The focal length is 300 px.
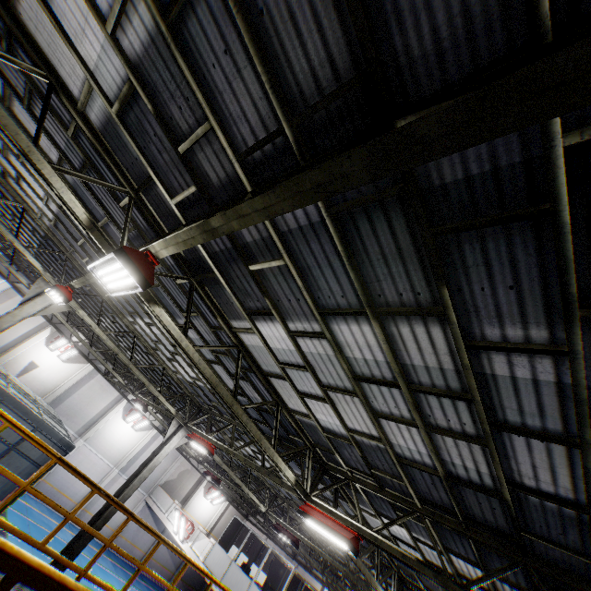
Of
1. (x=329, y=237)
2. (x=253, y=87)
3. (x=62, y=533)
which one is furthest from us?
(x=62, y=533)

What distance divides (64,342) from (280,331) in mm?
23472

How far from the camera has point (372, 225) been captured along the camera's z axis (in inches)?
124

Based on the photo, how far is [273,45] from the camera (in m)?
2.62

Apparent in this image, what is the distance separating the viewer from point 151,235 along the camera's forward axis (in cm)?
626

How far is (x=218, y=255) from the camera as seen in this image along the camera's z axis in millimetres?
5234

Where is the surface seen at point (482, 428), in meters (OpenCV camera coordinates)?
(2.52, 1.79, 3.97)

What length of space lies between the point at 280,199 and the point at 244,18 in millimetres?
1807

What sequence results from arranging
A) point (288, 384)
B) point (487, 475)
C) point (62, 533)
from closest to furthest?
point (487, 475) → point (288, 384) → point (62, 533)

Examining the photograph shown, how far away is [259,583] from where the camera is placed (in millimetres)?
21812

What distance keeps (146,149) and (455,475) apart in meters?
7.47

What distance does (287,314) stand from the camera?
5.12 metres

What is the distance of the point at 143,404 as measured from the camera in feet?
55.3

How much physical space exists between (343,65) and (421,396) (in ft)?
13.8

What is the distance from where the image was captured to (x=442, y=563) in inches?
229

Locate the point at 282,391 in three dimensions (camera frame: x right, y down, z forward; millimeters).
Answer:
(-334, 2385, 7375)

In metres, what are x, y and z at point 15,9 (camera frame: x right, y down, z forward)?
(-4.10, -4.18, 4.32)

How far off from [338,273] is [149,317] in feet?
27.1

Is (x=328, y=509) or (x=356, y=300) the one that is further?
(x=328, y=509)

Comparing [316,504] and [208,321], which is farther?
[316,504]

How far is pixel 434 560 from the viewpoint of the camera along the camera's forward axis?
338 inches

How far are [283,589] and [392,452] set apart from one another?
53.3 feet

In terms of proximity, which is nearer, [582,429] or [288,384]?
[582,429]
